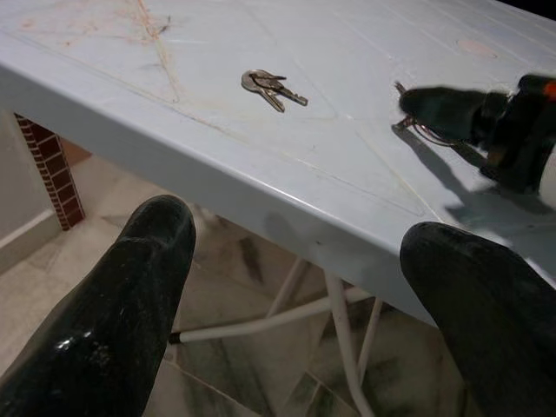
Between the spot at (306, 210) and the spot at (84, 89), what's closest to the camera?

the spot at (306, 210)

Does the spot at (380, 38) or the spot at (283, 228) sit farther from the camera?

the spot at (380, 38)

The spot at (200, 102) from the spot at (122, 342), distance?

20.0 centimetres

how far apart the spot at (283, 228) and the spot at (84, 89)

15.4 centimetres

